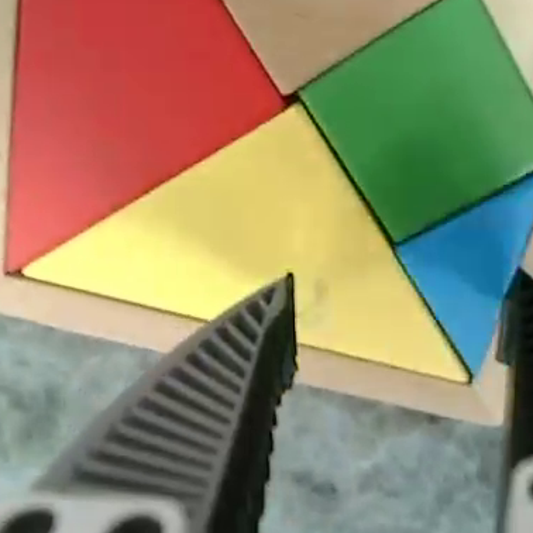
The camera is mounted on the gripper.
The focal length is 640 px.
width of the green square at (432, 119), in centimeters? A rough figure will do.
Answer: About 3 centimeters.
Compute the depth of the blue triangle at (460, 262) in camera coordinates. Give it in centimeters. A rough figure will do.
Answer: Around 12 centimeters.
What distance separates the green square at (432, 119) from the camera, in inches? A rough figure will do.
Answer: I'd say 4 inches.
